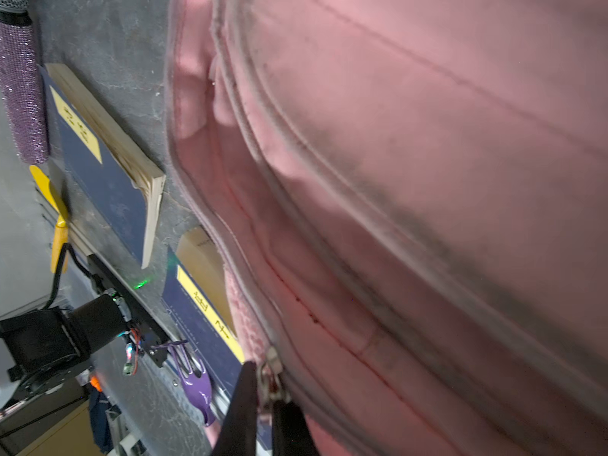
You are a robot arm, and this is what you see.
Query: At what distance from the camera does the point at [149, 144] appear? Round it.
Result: 8 inches from the camera.
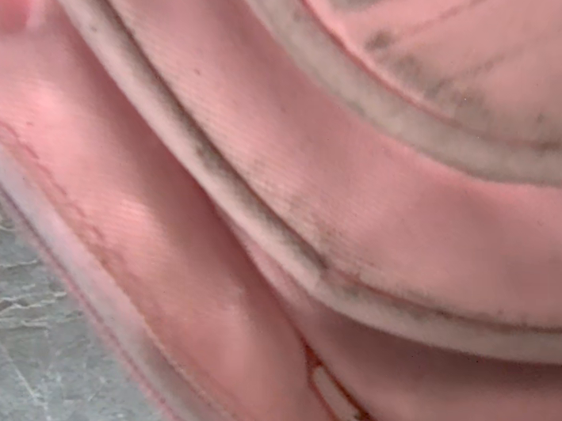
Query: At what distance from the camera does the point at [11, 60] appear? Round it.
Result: 5 inches from the camera.
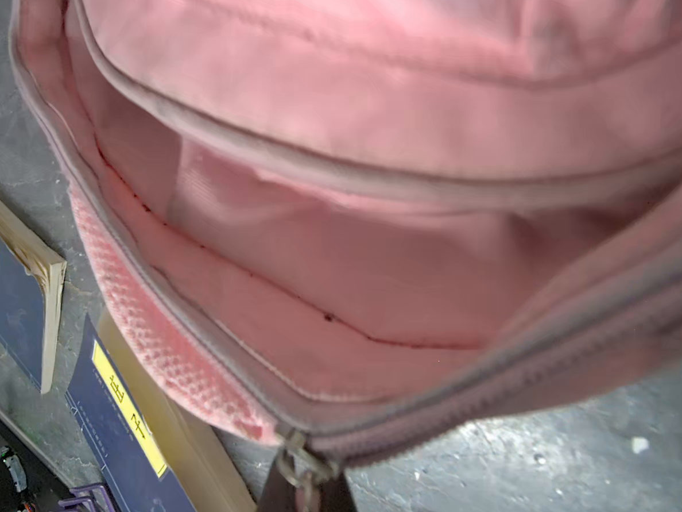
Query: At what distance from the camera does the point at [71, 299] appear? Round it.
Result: 12 inches from the camera.
